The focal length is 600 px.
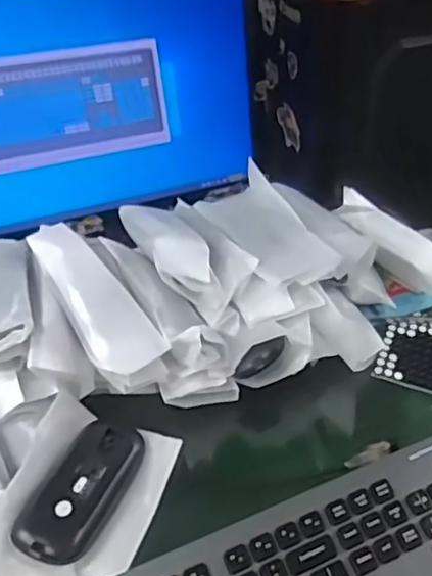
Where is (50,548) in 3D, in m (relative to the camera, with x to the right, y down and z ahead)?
(-0.108, 0.177, 0.440)

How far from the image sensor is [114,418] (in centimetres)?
53.5

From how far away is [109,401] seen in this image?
53.4 centimetres

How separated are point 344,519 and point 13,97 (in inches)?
21.71

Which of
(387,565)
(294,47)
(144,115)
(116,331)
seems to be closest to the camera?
(387,565)

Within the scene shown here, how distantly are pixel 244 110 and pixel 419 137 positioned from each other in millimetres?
250

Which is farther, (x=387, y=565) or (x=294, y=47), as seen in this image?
(x=294, y=47)

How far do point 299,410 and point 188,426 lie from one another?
0.342 ft

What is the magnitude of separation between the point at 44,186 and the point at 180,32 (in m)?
0.25

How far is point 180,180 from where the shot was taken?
32.09 inches

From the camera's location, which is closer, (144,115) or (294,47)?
(294,47)

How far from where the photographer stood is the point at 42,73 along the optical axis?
68.5 cm

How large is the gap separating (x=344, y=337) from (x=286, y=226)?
0.11 meters

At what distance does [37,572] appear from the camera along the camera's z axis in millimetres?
431

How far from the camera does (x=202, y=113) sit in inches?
30.08

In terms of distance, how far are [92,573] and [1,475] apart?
98mm

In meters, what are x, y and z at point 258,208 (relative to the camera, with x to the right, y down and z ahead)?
(0.042, -0.073, 0.545)

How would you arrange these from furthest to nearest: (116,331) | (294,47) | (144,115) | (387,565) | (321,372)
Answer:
(144,115), (294,47), (321,372), (116,331), (387,565)

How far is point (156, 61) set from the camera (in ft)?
2.30

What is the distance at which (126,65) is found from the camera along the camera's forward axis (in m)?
0.70

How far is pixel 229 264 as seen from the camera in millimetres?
506

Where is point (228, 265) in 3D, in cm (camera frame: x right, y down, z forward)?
(1.3, -2.0, 50.7)
